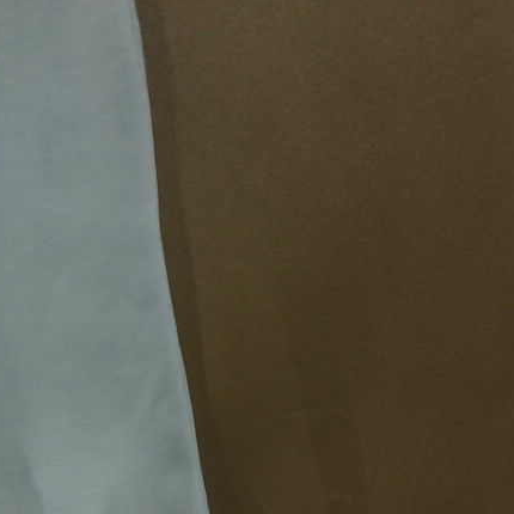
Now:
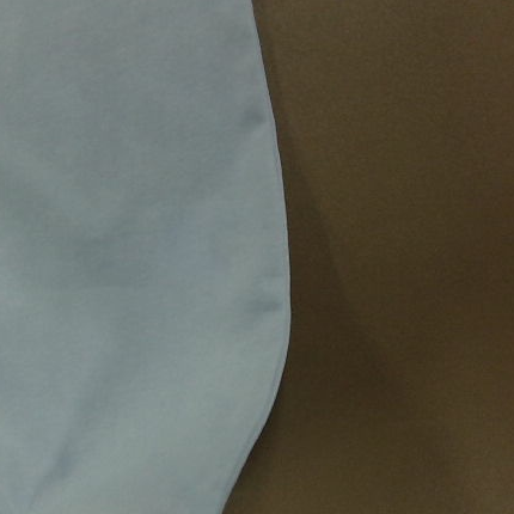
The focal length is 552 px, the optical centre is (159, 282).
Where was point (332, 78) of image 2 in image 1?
out of view
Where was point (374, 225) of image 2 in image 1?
[272, 131]
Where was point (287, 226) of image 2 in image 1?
[152, 130]
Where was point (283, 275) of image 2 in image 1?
[146, 201]
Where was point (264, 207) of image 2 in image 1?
[120, 101]
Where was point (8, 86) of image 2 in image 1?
out of view
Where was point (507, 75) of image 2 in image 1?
out of view
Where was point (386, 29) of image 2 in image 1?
out of view
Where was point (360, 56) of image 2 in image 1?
out of view
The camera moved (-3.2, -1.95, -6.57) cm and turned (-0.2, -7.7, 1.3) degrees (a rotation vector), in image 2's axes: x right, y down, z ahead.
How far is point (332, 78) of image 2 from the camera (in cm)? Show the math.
Match in image 1: out of view, so can't triangulate
Depth by eye: about 20.4 cm
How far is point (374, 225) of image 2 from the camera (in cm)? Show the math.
Match in image 1: (272, 131)
Lens distortion: small
With the camera's turn undone = (272, 131) rotated by (0.2, 7.7, -1.3) degrees = (348, 120)
Disparity in y = 120 - 225 = -105 px
Pixels from centre = 120 - 282 = -162 px
Depth = (focal length * move down - pixels from centre * move ahead) / disparity = (552 * (-1.95) - (-162) * (-6.57)) / (-105) = (-1076.4 - 1064.34) / (-105) = -2140.74 / (-105) = 20.4 cm
